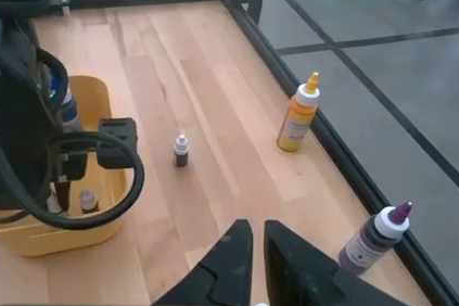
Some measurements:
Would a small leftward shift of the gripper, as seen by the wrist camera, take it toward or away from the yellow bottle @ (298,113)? Away from
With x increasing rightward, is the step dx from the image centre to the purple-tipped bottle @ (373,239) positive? Yes
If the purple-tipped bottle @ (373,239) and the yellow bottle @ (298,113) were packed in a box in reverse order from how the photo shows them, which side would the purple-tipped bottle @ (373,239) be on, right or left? Left
